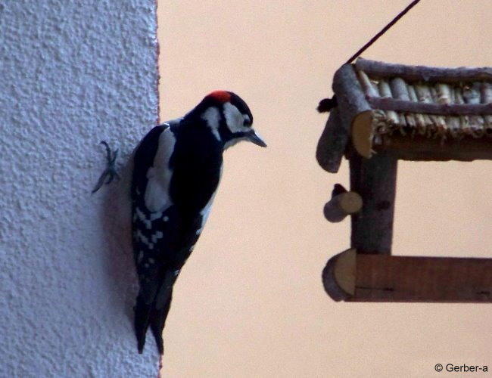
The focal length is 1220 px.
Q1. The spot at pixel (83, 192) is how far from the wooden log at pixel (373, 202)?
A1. 250mm

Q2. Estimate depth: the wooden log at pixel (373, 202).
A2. 1058mm

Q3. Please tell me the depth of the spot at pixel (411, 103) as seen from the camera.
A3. 977mm

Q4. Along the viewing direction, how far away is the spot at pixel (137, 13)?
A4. 1052mm

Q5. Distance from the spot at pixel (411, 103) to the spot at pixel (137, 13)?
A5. 253mm

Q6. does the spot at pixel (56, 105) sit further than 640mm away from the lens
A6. yes

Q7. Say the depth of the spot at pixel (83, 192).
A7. 1031mm

